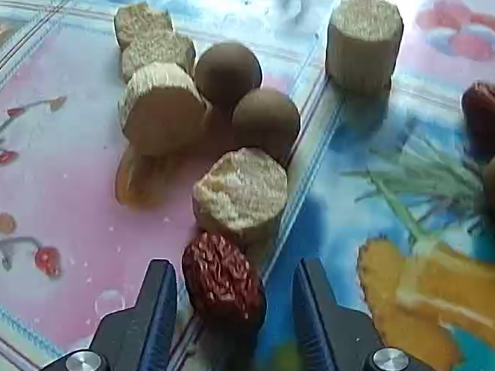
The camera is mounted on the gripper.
To keep a napkin apart from the pale crumbly fruit chunk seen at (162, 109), which side of the photo, left or right, should it be placed on? Right.
If the robot kept only the right half of the image, would the pale crumbly fruit chunk still be visible? No.
